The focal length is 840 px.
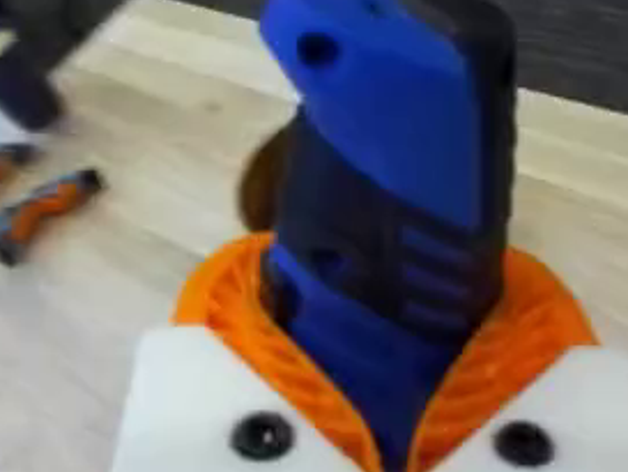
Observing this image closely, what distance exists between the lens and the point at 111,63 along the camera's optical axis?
97.3 cm

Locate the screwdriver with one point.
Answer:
(392, 222)

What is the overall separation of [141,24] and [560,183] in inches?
22.57

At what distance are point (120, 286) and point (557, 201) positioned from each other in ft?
1.231

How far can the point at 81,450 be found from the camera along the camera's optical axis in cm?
64.6

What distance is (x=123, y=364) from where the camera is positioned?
2.243 ft

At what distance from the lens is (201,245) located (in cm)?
74.1

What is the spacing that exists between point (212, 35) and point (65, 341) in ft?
1.282

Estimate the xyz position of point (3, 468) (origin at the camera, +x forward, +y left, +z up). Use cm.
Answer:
(66.0, 23.3, -17.6)

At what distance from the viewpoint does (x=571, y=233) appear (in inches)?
24.18

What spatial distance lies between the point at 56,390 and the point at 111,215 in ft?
0.602

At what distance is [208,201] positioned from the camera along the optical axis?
2.533ft

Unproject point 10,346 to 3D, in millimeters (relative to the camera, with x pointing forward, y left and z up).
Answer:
(742, 257, -94)

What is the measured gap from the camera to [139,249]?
76.3 cm

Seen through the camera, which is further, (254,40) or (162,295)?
(254,40)

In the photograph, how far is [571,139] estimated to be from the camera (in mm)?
670
